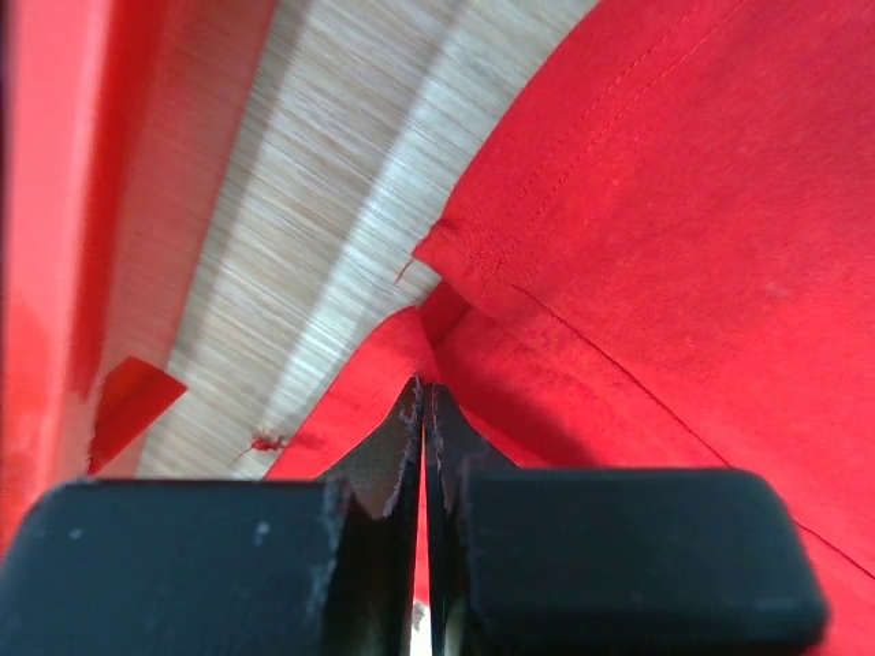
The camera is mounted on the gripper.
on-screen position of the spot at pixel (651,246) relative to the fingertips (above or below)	above
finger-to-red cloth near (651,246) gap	7.1 cm
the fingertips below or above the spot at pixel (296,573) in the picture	above
